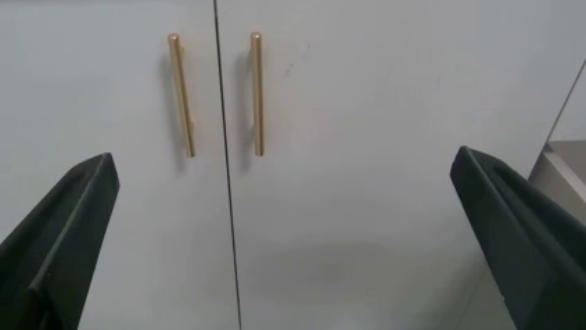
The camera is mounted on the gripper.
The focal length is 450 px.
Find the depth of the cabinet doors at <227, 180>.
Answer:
Its depth is about 57.1 cm.
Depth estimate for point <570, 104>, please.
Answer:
It's 56.4 cm away.
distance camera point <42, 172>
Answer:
It's 52.2 cm away.
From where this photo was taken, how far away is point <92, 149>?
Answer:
About 51.1 cm from the camera.
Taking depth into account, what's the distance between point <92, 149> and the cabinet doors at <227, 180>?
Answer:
Somewhere around 16.7 cm.
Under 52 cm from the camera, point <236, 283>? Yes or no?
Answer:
no
